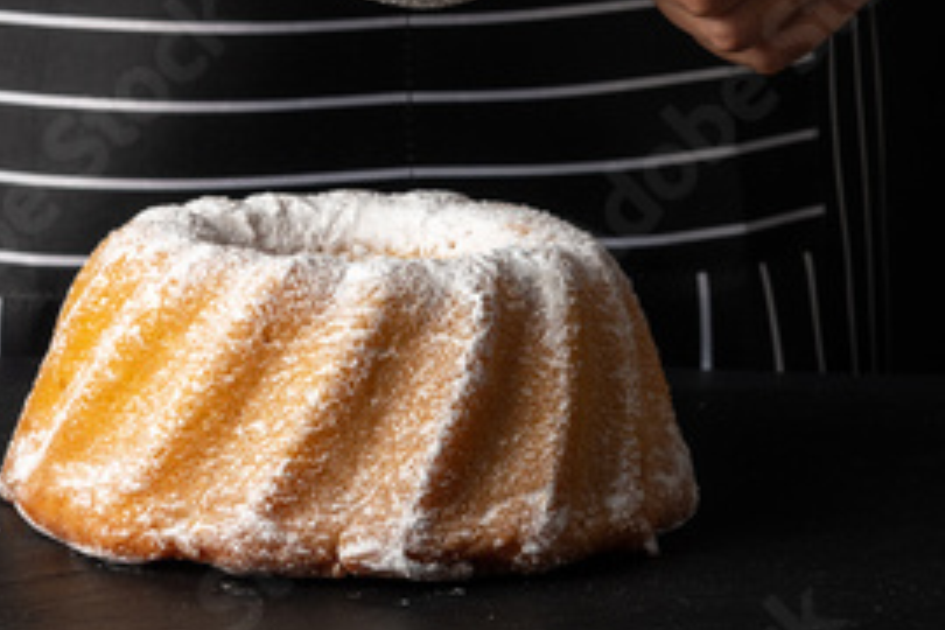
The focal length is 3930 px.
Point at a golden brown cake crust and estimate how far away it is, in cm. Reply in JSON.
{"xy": [348, 390], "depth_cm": 122.3}
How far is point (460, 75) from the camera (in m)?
1.47
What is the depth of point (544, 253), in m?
1.26
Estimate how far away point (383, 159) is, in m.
1.47
